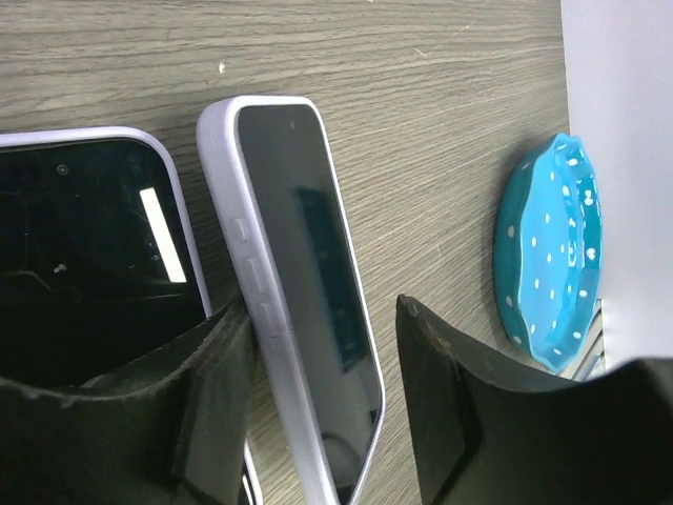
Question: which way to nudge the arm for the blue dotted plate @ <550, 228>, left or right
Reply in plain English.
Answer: Going by the photo, right.

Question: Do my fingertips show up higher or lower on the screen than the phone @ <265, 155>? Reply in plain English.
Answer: The fingertips are lower in the image.

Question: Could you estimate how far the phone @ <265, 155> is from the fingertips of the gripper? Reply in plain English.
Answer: Around 57 mm to the phone @ <265, 155>.

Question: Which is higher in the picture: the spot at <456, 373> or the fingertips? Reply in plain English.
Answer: In the picture, the fingertips appear higher than the spot at <456, 373>.

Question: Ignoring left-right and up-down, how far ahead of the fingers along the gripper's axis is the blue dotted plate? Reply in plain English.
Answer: About 160 mm along the axis.

